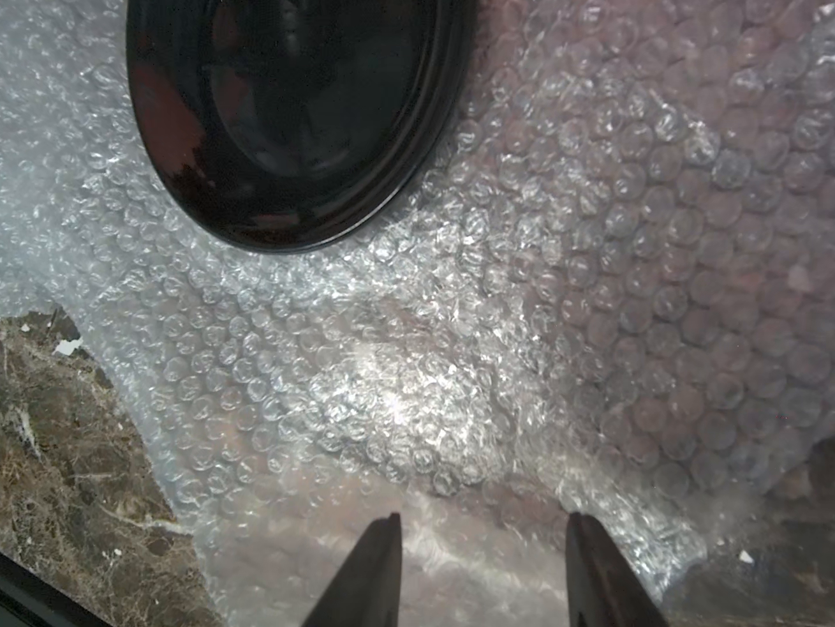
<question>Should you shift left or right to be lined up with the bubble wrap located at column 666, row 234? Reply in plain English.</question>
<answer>Looks like right.</answer>
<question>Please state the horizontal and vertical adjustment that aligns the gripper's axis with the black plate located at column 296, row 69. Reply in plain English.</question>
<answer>Needs 6.8 cm to the left and 8.7 cm up to point at the black plate located at column 296, row 69.</answer>
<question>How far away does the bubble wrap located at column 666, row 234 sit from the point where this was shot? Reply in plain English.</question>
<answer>13.0 cm or so.</answer>
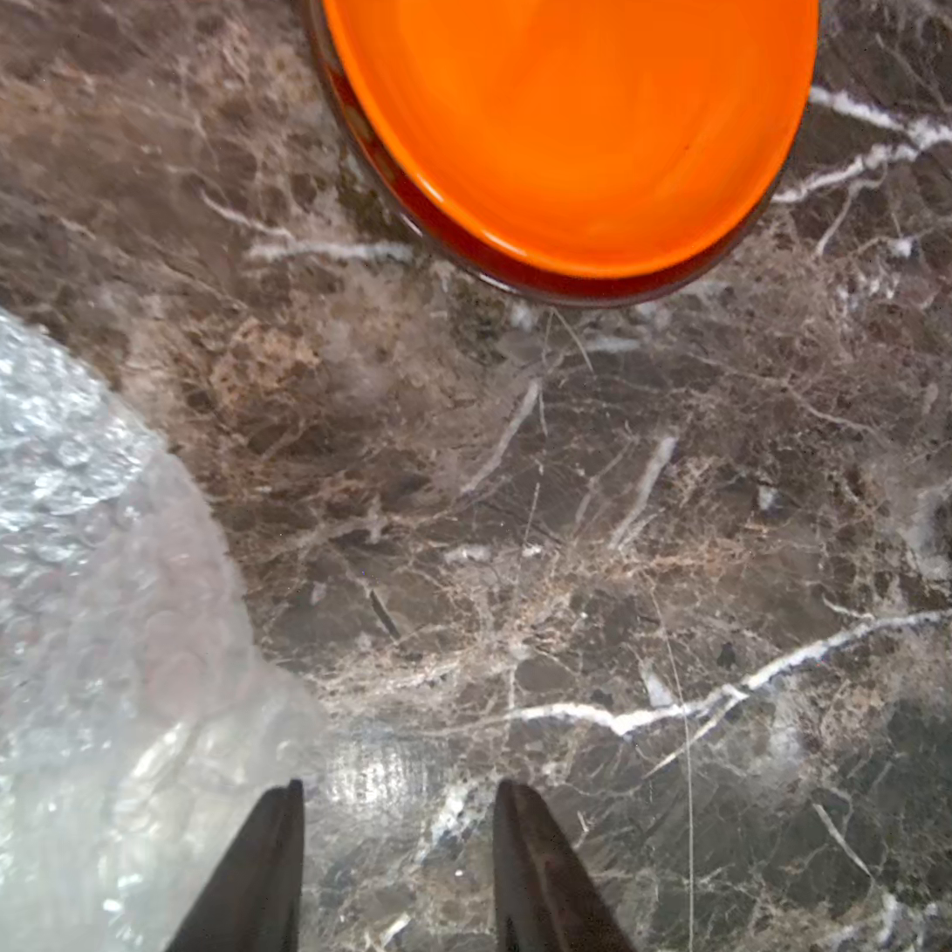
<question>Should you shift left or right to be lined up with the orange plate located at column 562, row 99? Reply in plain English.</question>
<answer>Looks like right.</answer>
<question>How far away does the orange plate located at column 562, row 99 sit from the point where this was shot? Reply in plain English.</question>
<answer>17.5 cm or so.</answer>
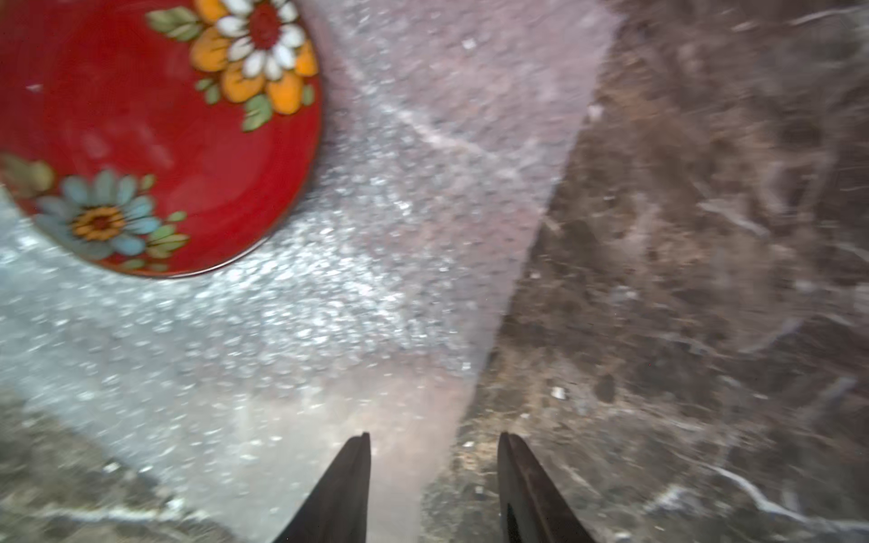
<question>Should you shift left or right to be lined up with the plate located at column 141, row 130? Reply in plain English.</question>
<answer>Looks like left.</answer>
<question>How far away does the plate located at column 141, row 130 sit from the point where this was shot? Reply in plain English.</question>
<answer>15.7 cm or so.</answer>
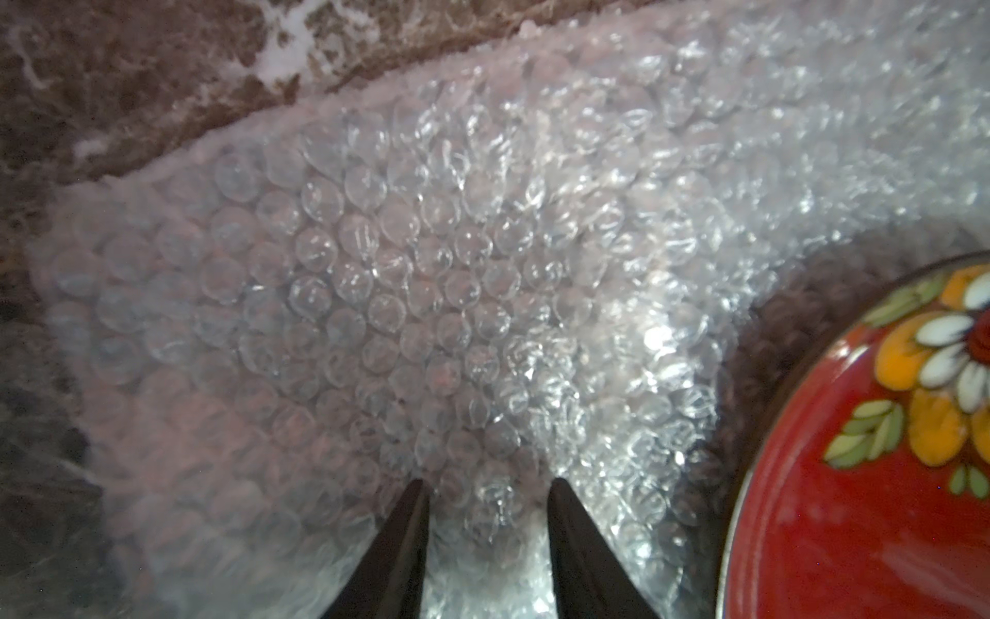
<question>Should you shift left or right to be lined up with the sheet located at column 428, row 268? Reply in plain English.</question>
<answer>Looks like left.</answer>
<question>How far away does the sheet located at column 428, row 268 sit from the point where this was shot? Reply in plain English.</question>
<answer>9.6 cm or so.</answer>
